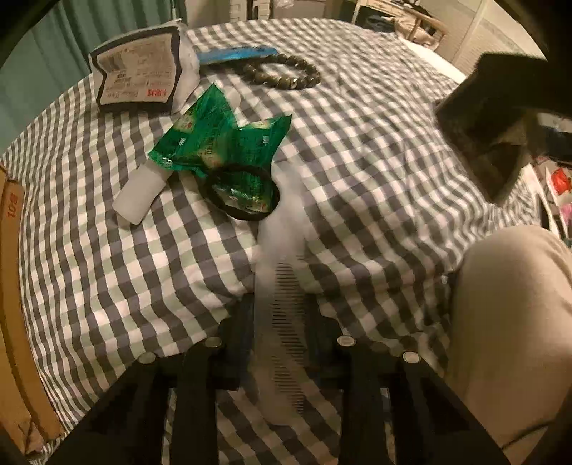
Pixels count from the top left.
Q1. Find the depth of the white tube at [137, 193]. Measure in cm. Digits only.
A1. 11.5

Q2. Find the depth of pixel [267, 353]. Measure in cm. Digits only.
A2. 10.8

Q3. Find the depth of the translucent white comb at [282, 286]. Measure in cm. Digits only.
A3. 11.6

Q4. Find the depth of pixel [223, 286]. Measure in cm. Digits only.
A4. 11.3

Q5. Find the depth of pixel [329, 391]. Measure in cm. Digits only.
A5. 10.4

Q6. Find the depth of pixel [205, 333]. Measure in cm. Digits only.
A6. 10.4

Q7. I'm trying to tell which is farther from the camera, pixel [283, 270] or pixel [148, 114].
A7. pixel [148, 114]

Q8. What's the depth of pixel [124, 297] in this frame (cm)? Digits only.
A8. 10.6

